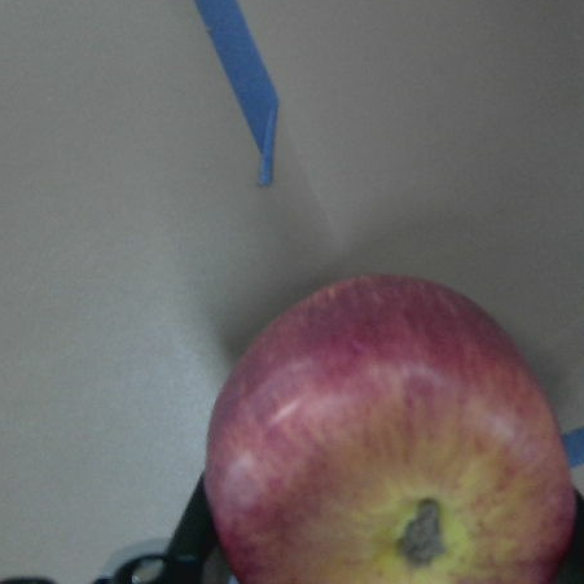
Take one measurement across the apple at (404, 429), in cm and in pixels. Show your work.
Physical size ≈ 7.0 cm
Endpoints: (210, 429), (557, 429)
Size in the image = 557 - 210 = 347 px
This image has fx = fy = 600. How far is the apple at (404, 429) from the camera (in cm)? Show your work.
Distance from the camera = focal length × physical size / size in the image = 600 × 7.0 / 347 = 12.1 cm
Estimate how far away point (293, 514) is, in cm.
11.2
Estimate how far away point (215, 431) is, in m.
0.12
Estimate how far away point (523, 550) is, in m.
0.11
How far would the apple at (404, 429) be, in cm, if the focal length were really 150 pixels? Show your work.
Distance from the camera = focal length × physical size / size in the image = 150 × 7.0 / 347 = 3.0 cm
